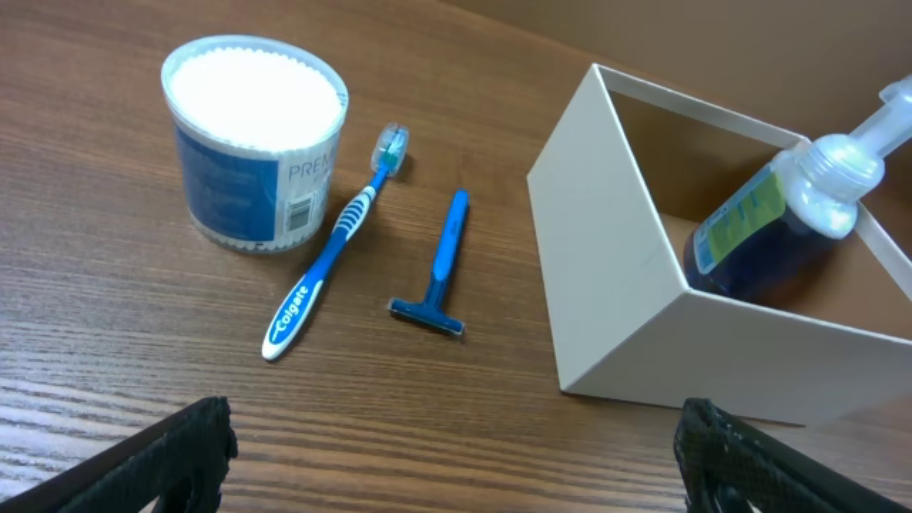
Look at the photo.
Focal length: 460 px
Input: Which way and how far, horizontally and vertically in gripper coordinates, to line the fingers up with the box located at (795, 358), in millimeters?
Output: The gripper should go 167mm right and 71mm down.
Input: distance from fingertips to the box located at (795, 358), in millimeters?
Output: About 212mm straight-line.
